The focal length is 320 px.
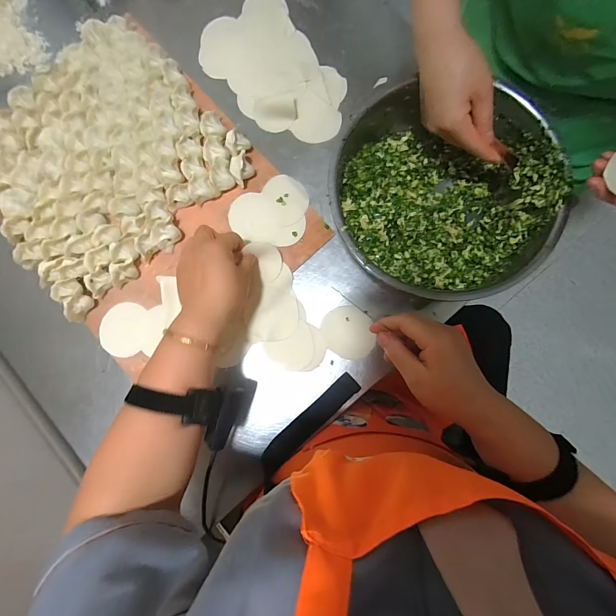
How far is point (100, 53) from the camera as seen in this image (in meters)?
0.457

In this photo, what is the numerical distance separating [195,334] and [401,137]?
39.8 cm

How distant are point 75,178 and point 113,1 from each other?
319mm

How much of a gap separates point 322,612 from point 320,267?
1.223 feet

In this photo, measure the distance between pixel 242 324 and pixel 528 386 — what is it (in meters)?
1.173

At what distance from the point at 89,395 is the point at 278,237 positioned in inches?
13.87

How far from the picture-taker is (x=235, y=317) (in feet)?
1.443

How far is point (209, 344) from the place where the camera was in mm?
329

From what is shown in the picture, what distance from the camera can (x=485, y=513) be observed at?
0.210m

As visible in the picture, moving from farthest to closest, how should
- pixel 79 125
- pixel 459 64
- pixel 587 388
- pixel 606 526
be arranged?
pixel 587 388 > pixel 79 125 > pixel 459 64 > pixel 606 526

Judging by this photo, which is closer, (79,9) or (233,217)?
(233,217)

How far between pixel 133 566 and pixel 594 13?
2.025ft

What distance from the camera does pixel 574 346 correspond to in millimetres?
1051

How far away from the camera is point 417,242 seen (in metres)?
0.438

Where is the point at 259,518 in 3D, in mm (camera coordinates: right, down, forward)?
(-31, 136, 204)

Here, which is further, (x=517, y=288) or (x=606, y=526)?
(x=517, y=288)

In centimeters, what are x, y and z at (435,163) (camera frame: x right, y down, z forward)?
(18.4, -20.9, 45.8)

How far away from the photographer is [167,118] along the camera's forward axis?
0.448 metres

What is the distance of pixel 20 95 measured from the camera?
1.484 ft

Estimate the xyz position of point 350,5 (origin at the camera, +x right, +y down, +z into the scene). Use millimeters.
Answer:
(68, -492, 513)

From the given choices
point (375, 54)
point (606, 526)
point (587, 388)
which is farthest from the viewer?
point (587, 388)

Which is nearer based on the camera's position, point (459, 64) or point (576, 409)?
point (459, 64)

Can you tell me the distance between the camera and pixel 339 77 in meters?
0.486
